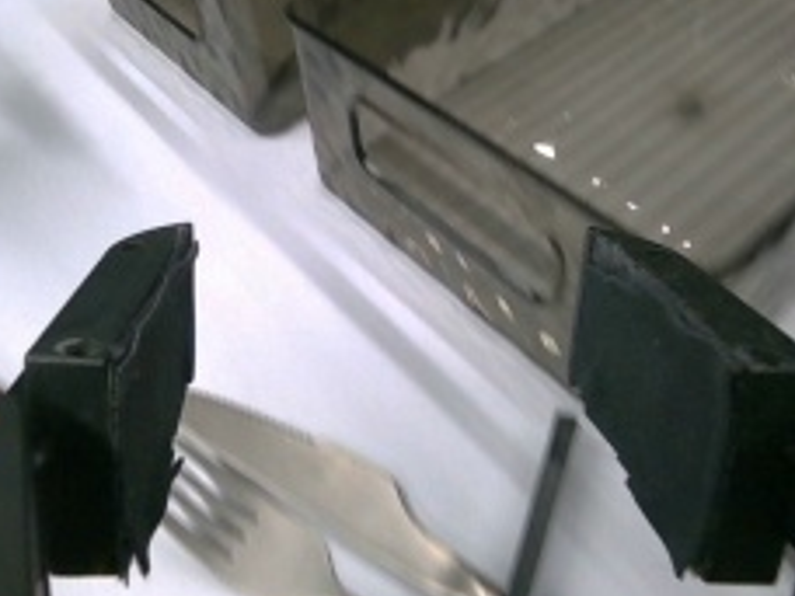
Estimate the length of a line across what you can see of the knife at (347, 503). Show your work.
True span ≈ 2.1 cm
Endpoints: (331, 530), (370, 465)
Apparent span = √((370 − 331)² + (530 − 465)²) = 76 px
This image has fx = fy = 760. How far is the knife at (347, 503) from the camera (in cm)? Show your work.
Depth = focal length × true span / apparent span = 760 × 2.1 / 76 = 21.0 cm
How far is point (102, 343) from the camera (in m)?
0.07
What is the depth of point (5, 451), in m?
0.06
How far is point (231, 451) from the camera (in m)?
0.22
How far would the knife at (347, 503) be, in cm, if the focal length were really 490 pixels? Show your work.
Depth = focal length × true span / apparent span = 490 × 2.1 / 76 = 13.5 cm
